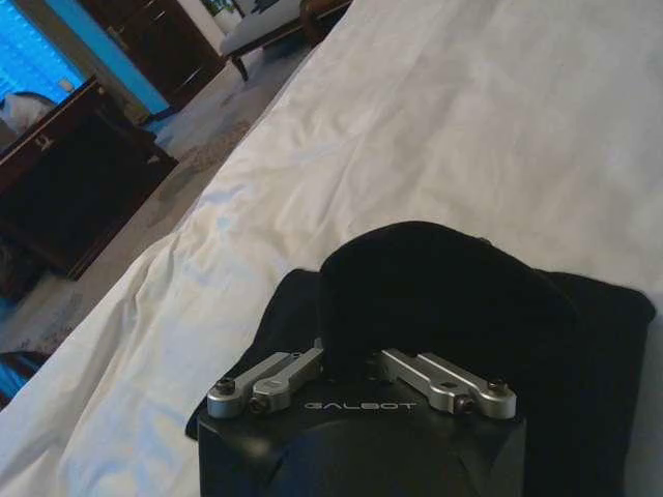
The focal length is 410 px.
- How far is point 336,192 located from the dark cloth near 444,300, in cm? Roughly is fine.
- 30 cm
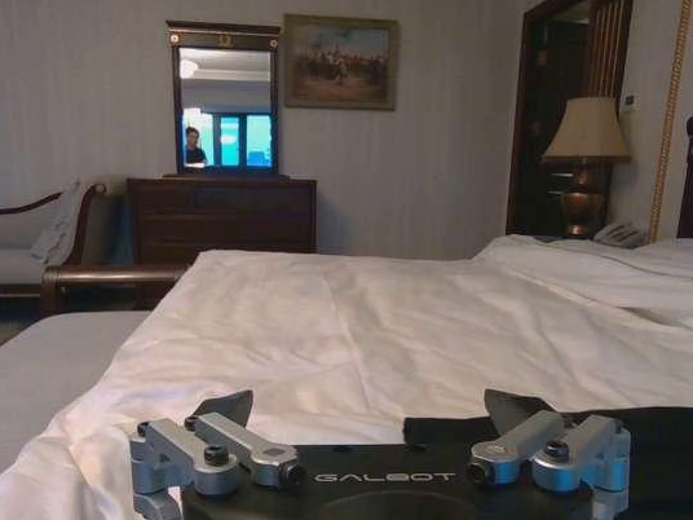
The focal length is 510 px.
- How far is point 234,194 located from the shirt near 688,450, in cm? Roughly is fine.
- 294 cm
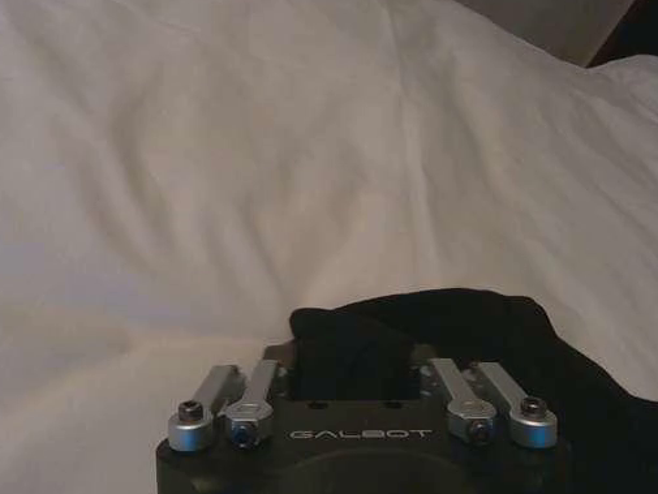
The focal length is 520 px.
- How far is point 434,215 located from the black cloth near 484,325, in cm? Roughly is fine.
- 9 cm
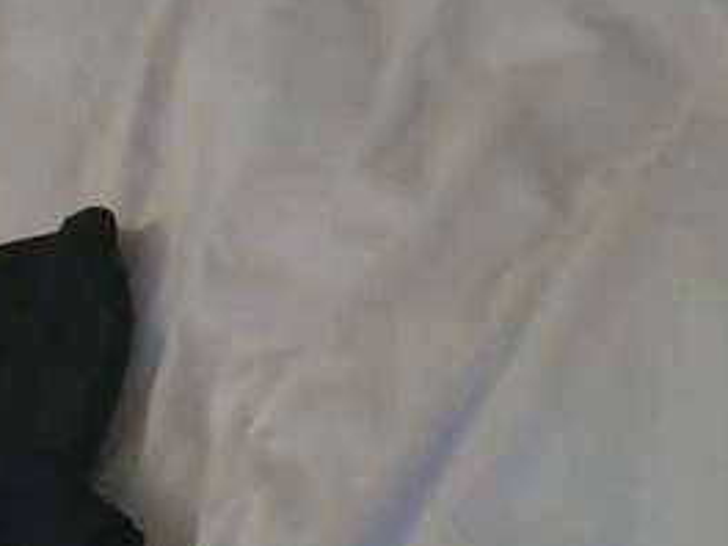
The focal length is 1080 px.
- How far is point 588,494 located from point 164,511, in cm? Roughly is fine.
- 17 cm
